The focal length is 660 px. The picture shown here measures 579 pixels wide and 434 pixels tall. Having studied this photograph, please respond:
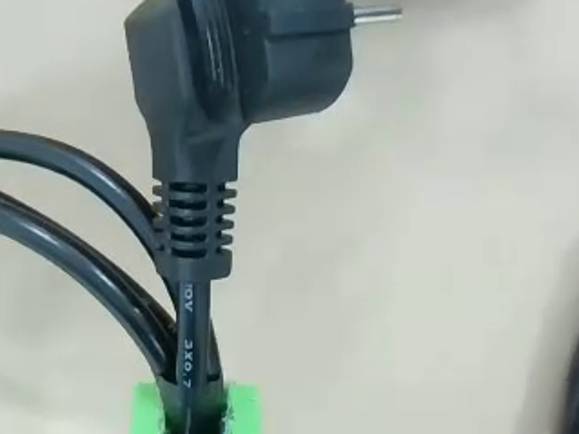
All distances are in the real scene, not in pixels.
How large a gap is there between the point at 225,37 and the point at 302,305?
0.494 ft

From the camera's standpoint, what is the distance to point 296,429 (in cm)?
26.3

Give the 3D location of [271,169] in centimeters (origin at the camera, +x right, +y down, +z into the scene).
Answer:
(-0.6, -1.7, 24.0)

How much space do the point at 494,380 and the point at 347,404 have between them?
5.9 cm

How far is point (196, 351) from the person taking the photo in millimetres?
130

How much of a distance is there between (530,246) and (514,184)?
2.3 cm

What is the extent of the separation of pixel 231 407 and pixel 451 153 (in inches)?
5.04

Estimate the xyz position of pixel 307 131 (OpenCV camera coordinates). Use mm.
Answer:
(7, -30, 233)

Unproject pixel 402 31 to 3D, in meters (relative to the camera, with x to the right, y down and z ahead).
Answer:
(0.038, -0.062, 0.215)

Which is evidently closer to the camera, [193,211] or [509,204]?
[193,211]

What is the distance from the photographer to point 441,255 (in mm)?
231

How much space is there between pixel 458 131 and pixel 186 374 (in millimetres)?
133

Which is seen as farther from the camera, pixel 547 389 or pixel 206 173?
pixel 547 389

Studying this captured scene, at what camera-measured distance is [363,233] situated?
236 mm

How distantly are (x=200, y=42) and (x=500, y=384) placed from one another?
181 mm

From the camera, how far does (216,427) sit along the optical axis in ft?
0.436

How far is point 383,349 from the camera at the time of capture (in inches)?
9.65

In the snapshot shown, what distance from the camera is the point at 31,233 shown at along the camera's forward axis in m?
0.141

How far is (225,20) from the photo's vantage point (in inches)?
4.51

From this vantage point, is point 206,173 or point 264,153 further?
point 264,153

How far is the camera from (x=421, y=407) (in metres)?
0.247
